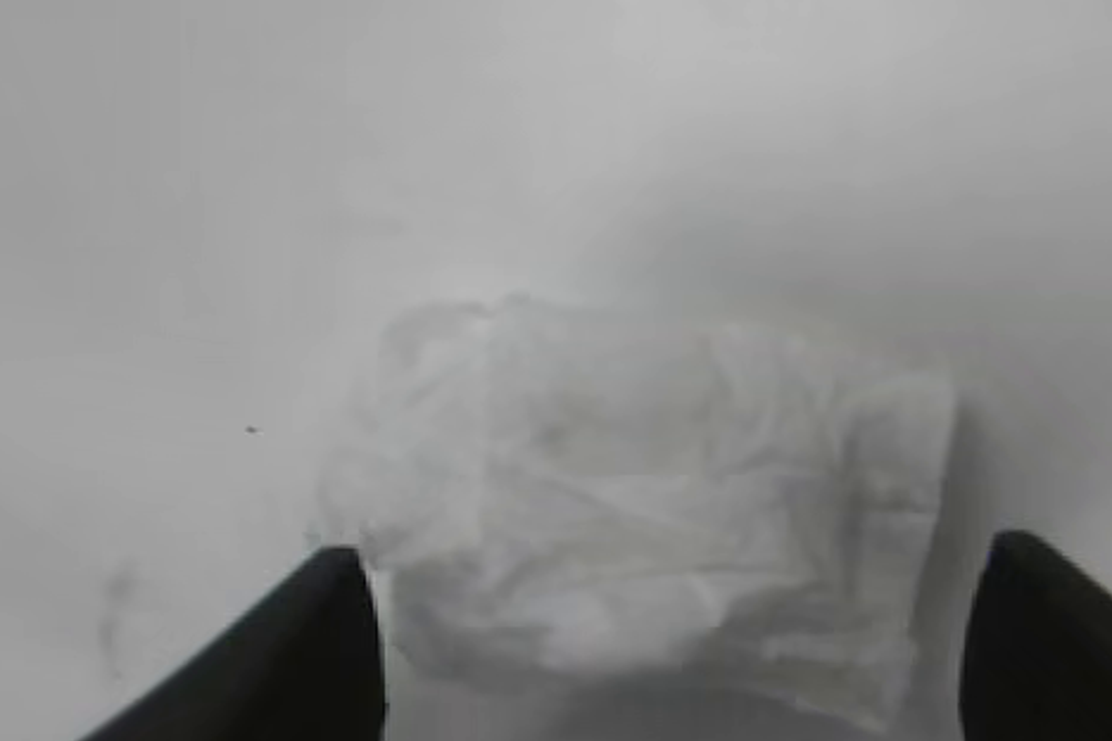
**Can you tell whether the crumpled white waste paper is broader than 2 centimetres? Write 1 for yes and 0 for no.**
1

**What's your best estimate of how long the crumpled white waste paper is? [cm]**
7.2 centimetres.

